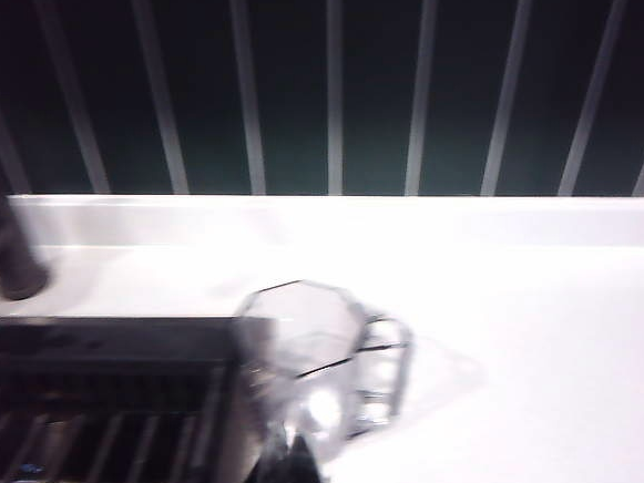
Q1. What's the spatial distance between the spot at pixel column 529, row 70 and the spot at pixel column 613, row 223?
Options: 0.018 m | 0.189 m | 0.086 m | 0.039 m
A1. 0.189 m

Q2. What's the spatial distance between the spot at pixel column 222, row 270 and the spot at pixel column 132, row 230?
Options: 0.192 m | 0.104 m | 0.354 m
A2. 0.104 m

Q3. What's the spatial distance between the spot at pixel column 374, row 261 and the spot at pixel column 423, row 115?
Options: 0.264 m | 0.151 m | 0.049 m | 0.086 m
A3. 0.151 m

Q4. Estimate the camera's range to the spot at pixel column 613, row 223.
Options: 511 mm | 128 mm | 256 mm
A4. 511 mm

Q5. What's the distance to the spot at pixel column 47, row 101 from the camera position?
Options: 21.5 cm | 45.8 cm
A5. 45.8 cm

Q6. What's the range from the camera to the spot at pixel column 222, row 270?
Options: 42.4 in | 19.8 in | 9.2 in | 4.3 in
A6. 19.8 in

